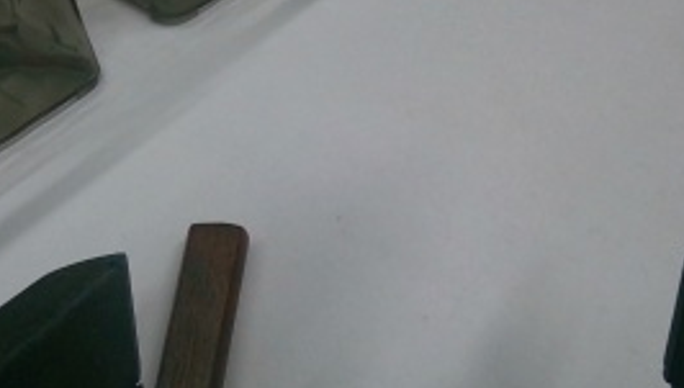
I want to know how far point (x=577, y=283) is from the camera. 6.3 inches
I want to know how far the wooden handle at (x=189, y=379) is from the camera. 5.1 inches
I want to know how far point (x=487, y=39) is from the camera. 8.9 inches
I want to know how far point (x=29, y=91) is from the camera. 7.0 inches
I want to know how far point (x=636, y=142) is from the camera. 7.7 inches
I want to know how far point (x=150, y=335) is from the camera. 5.7 inches
